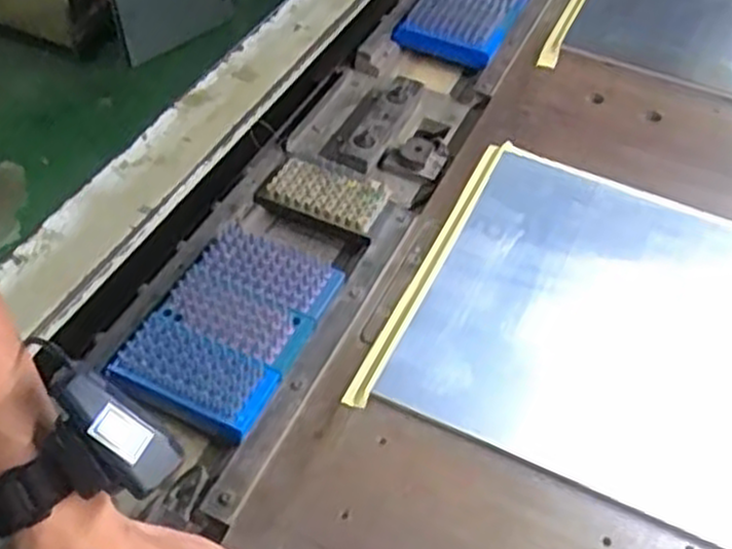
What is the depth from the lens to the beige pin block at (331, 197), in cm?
74.9
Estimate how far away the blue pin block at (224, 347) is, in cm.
63.0
